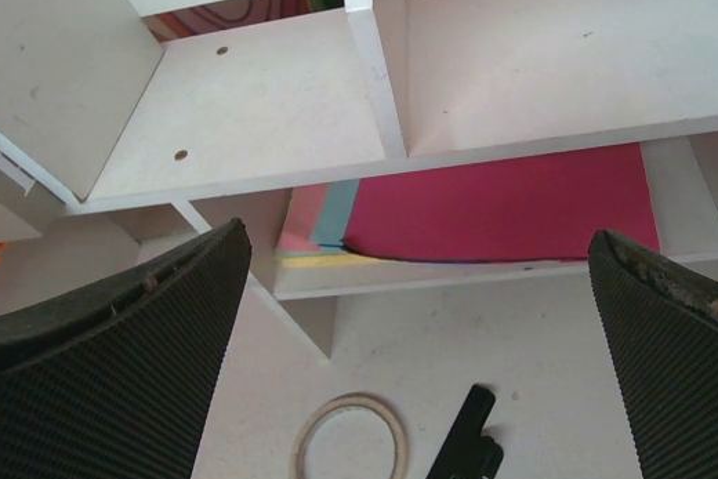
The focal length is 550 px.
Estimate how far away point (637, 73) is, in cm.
27.9
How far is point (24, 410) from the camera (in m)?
0.07
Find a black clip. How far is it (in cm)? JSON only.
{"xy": [470, 457], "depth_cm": 39.9}
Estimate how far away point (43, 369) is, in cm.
7.0
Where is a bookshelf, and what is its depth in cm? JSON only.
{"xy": [691, 51], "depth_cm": 28.0}
